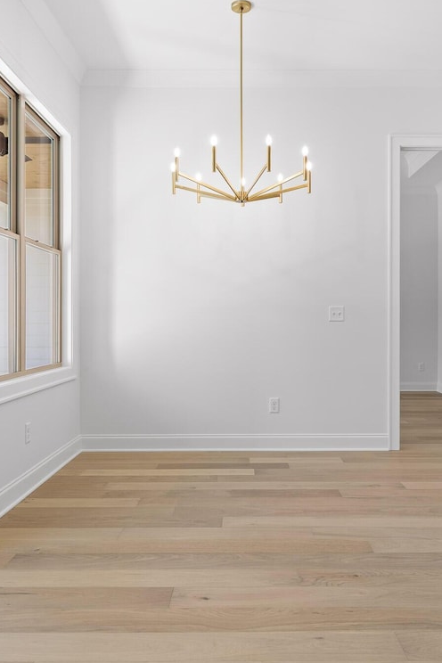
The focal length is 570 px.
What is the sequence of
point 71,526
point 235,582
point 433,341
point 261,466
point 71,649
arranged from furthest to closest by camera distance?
point 433,341
point 261,466
point 71,526
point 235,582
point 71,649

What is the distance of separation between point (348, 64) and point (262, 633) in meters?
3.89

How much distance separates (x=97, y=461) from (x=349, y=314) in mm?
2190

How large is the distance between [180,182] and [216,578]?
10.1 feet

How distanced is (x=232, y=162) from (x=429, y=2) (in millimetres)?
1734

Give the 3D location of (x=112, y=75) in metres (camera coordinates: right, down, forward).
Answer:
(-0.84, -1.99, 4.44)

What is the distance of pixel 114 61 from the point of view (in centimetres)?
429

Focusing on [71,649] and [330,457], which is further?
[330,457]

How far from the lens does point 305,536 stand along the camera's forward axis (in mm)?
2698

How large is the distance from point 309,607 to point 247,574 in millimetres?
345

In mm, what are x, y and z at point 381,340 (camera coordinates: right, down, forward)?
(1261, 72, 4446)

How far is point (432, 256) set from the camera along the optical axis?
26.3 feet

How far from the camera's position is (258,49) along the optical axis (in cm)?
400

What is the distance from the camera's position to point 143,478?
373 centimetres

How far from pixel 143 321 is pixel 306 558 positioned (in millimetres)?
2493

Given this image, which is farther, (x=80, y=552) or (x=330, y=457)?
(x=330, y=457)

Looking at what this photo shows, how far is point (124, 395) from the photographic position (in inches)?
178

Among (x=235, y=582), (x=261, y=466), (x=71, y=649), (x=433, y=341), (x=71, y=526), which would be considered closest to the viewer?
(x=71, y=649)

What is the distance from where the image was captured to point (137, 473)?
386 cm

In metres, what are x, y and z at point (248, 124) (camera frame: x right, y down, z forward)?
(0.21, -1.63, 4.44)

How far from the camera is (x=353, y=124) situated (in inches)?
174

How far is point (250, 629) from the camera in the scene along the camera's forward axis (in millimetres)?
1904

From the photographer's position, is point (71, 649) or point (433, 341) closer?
point (71, 649)
